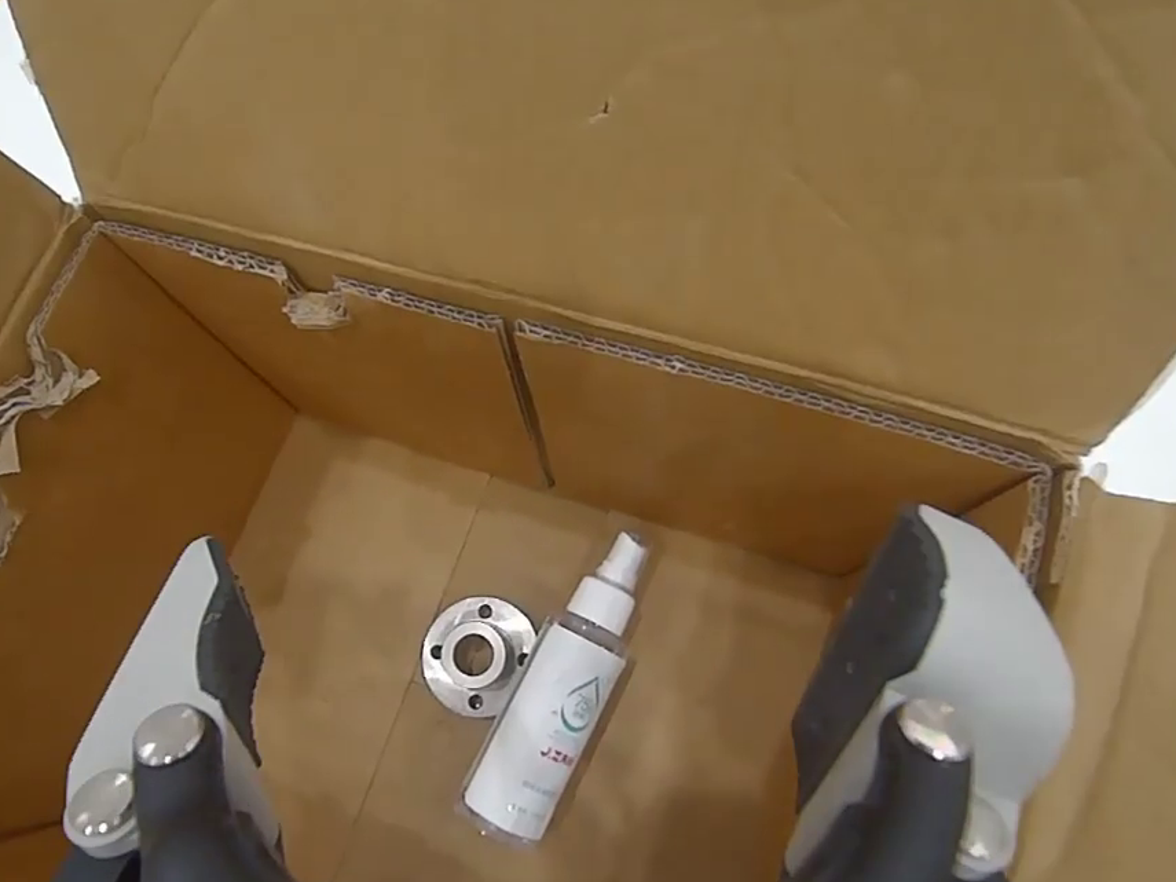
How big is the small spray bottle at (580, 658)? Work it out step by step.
Actual size ≈ 13.0 cm
Endpoints: (491, 831), (641, 543)
Apparent size = √((641 - 491)² + (831 - 543)²) = 325 px
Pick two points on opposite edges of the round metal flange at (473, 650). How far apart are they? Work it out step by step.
Actual size ≈ 5.4 cm
Endpoints: (447, 707), (499, 598)
Apparent size = √((499 - 447)² + (707 - 598)²) = 121 px
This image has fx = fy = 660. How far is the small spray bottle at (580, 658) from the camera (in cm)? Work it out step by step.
Depth = focal length · actual size / apparent size = 660 · 13.0 / 325 = 26.4 cm
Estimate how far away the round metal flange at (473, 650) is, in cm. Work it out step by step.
Depth = focal length · actual size / apparent size = 660 · 5.4 / 121 = 29.5 cm
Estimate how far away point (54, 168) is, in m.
0.43
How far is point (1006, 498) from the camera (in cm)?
18.0
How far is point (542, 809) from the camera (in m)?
0.26
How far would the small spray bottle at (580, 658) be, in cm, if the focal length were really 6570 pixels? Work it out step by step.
Depth = focal length · actual size / apparent size = 6570 · 13.0 / 325 = 262.8 cm
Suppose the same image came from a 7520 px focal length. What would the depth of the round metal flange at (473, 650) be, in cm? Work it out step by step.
Depth = focal length · actual size / apparent size = 7520 · 5.4 / 121 = 335.6 cm
